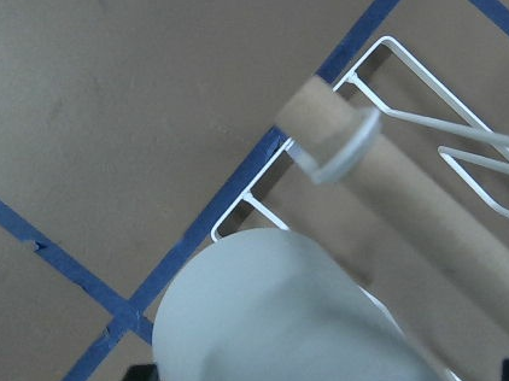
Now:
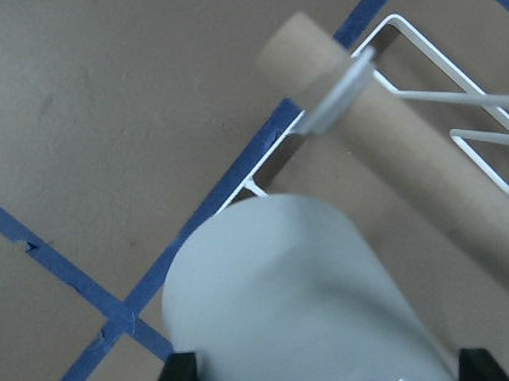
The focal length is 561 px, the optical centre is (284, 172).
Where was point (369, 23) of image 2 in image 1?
[365, 42]
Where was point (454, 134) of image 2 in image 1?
[442, 151]
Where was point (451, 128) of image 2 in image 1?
[440, 145]
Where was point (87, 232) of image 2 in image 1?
[93, 233]
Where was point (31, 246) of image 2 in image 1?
[40, 246]
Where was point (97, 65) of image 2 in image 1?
[105, 73]
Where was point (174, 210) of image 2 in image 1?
[177, 213]
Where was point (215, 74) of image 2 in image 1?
[219, 84]
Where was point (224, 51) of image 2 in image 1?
[229, 62]
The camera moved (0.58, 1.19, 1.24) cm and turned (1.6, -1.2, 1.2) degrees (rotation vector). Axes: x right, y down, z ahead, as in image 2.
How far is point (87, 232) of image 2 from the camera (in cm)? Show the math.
Same point in image 1: (93, 233)
Lens distortion: small
With the camera's turn undone = (93, 233) rotated by (-1.6, 1.2, -1.2) degrees = (107, 252)
Parallax in x = 107 - 87 = 20 px
Pixels from centre = 107 - 284 = -177 px
Depth = (focal length · move right - pixels from centre · move ahead) / parallax = (561 · 0.58 - (-177) · 1.24) / 20 = (325.38 - (-219.48)) / 20 = 544.86 / 20 = 27.2 cm
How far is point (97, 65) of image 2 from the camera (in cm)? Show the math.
Same point in image 1: (105, 73)
Lens distortion: small
With the camera's turn undone = (105, 73) rotated by (-1.6, 1.2, -1.2) degrees = (117, 93)
Parallax in y = 93 - 65 = 28 px
Pixels from centre = 93 - 172 = -79 px
Depth = (focal length · move down - pixels from centre · move ahead) / parallax = (561 · 1.19 - (-79) · 1.24) / 28 = (667.59 - (-97.96)) / 28 = 765.55 / 28 = 27.3 cm
